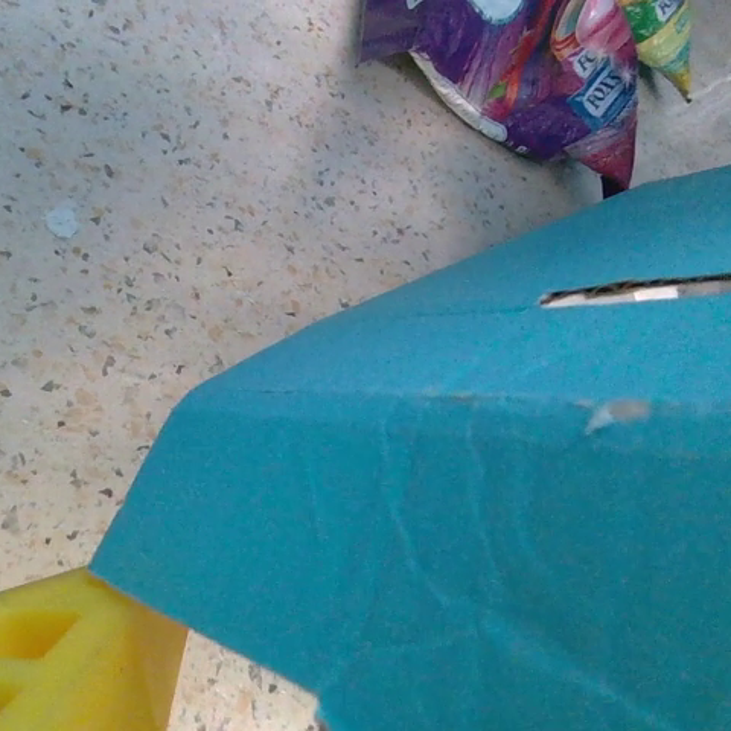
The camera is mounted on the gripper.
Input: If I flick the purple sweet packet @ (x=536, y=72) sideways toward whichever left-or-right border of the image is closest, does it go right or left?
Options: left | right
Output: right
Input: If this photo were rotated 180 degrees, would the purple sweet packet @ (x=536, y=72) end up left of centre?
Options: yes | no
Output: yes
